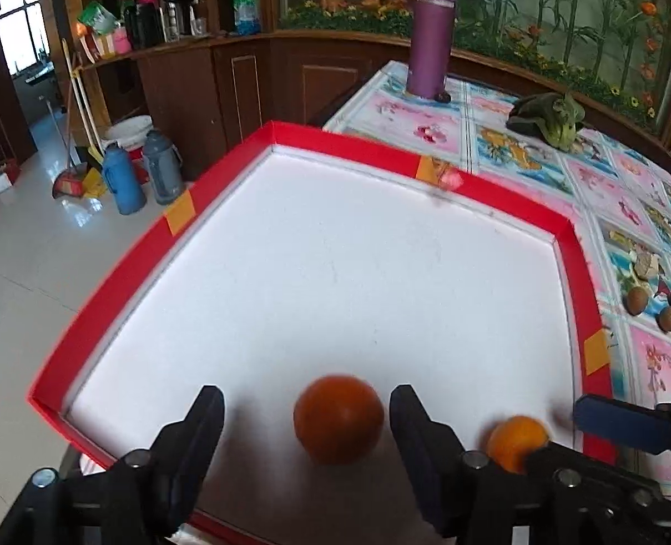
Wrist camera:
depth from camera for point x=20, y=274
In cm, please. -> 112.4 cm.
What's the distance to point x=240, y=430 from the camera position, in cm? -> 12.7 cm.
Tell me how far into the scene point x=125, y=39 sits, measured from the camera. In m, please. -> 1.042 m.
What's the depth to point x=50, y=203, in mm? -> 1515 mm.
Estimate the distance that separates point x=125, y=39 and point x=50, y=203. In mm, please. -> 1126 mm.
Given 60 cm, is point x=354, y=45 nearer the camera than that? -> No.
